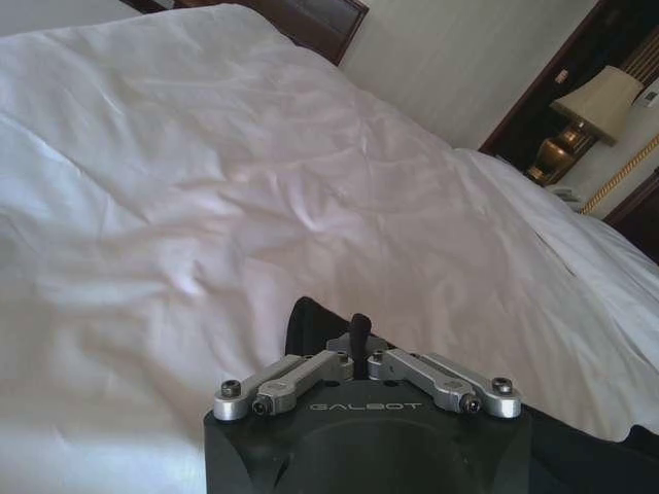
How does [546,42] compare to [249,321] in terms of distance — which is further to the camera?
[546,42]

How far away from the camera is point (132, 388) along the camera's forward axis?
22.9 centimetres

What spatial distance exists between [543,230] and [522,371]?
2.821 ft

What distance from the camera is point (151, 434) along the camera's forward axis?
0.213m

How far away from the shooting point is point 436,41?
10.834ft

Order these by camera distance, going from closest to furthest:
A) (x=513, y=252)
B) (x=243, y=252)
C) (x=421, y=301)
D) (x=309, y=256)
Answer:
(x=243, y=252)
(x=309, y=256)
(x=421, y=301)
(x=513, y=252)

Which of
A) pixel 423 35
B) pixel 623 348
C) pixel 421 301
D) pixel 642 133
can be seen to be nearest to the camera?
pixel 421 301

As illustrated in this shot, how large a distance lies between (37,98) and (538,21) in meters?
3.890

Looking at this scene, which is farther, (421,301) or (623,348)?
(623,348)

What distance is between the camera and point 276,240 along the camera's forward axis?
0.411m

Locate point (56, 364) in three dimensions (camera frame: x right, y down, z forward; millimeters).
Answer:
(-149, 61, 217)

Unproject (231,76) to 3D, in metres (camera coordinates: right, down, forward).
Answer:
(-0.189, -0.333, 0.764)

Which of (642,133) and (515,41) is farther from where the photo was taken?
(515,41)

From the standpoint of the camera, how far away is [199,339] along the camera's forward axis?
0.280 meters

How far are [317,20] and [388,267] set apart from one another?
283.5 centimetres

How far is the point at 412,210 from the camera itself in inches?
28.27

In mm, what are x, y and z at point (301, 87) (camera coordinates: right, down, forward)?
(-73, -399, 979)

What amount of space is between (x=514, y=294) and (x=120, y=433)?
65.5 cm

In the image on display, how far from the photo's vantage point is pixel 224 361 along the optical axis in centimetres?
27.7

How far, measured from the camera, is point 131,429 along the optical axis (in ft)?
0.684

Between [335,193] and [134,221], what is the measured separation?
30.7cm

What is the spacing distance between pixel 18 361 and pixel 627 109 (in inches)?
113.80

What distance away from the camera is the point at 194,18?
0.861 metres
